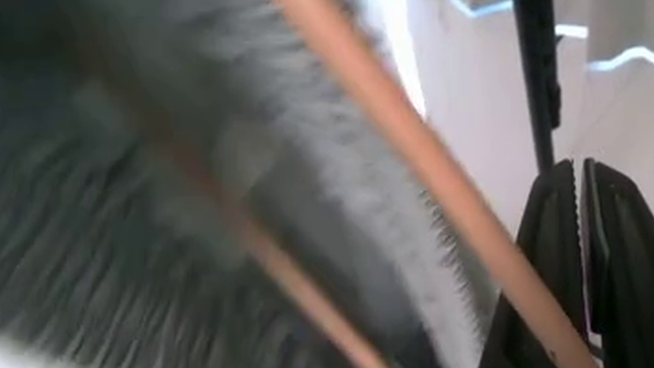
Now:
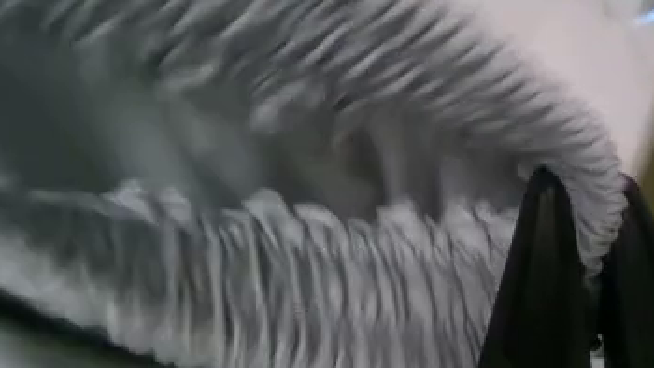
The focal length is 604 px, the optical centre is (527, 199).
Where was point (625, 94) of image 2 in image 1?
out of view
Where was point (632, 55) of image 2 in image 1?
out of view
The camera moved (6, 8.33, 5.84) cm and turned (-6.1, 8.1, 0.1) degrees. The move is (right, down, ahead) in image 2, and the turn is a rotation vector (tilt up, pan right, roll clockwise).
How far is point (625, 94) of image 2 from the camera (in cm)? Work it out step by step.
Same point in image 1: out of view, so can't triangulate
Depth by eye ≈ 124.4 cm
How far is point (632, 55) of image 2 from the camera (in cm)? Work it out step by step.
Same point in image 1: out of view, so can't triangulate
Depth by eye ≈ 129.5 cm
